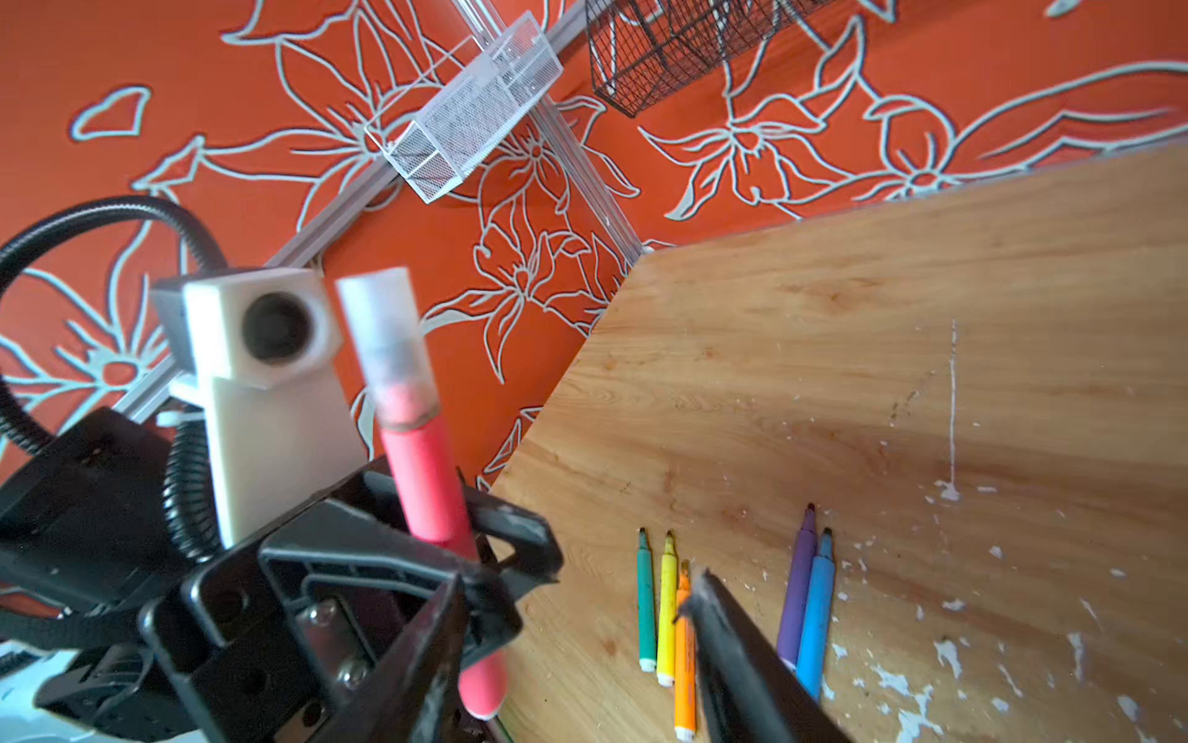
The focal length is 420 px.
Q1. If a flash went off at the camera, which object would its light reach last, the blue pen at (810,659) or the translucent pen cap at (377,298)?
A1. The blue pen.

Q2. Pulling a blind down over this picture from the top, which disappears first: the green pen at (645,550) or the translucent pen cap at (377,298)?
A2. The translucent pen cap.

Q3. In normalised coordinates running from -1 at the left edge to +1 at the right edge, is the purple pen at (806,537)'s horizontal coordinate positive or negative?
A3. Positive.

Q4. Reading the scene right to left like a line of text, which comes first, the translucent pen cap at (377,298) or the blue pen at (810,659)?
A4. The blue pen.

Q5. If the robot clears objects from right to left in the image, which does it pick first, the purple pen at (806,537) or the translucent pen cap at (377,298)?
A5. The purple pen.

